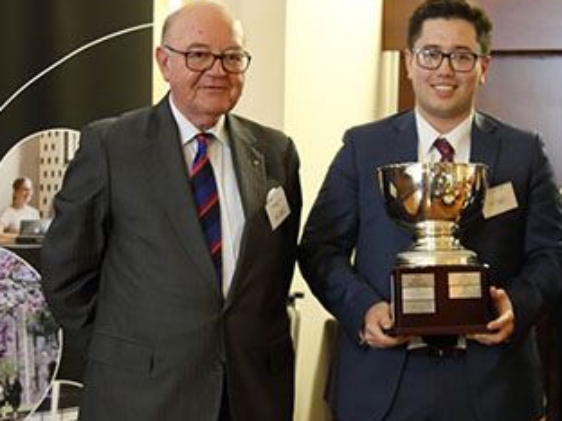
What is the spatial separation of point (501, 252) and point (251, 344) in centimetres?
58

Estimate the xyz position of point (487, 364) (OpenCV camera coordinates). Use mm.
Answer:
(435, 326, 2307)

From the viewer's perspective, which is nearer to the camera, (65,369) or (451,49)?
(451,49)

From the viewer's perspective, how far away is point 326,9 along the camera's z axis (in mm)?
4422

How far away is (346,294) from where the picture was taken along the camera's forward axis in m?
2.36

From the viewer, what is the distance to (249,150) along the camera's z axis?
2436mm

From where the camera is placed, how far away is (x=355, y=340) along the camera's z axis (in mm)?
2387

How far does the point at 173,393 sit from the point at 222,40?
736mm

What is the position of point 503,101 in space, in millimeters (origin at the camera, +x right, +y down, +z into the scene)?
(952, -468, 4659)

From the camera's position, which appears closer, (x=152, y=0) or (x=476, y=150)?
(x=476, y=150)

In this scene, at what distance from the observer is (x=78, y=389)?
318cm

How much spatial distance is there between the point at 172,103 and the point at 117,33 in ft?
2.95

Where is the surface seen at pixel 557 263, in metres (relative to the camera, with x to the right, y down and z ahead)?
(0.60, 0.12, 2.38)

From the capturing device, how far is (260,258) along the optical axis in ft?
7.66

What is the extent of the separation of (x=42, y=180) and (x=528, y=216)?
1374 millimetres

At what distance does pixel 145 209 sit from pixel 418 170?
22.5 inches

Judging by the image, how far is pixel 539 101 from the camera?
460cm

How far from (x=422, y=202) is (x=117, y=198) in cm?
63

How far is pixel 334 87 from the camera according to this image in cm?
454

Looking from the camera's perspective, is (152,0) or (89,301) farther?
(152,0)

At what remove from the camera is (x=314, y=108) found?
441 cm
